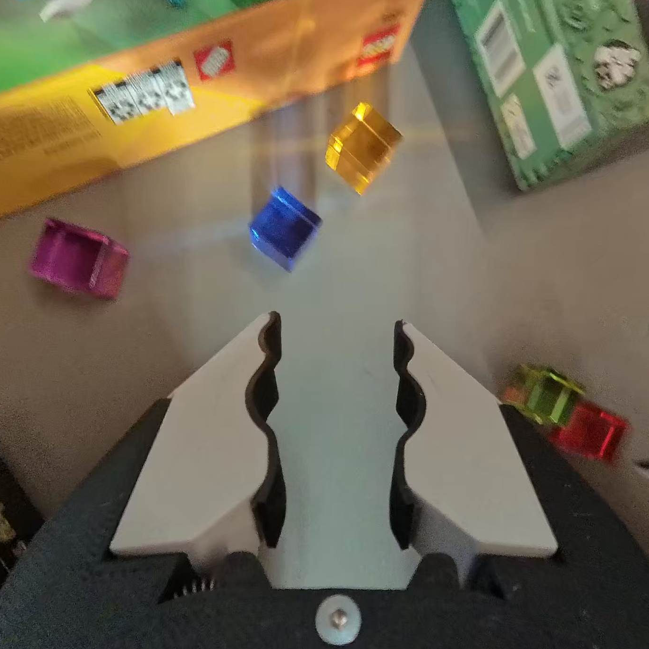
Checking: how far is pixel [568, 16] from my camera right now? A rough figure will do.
Around 16 centimetres.
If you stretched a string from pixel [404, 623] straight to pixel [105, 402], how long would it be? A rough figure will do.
Just about 18 centimetres.
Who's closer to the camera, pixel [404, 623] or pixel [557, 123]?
Pretty sure it's pixel [404, 623].
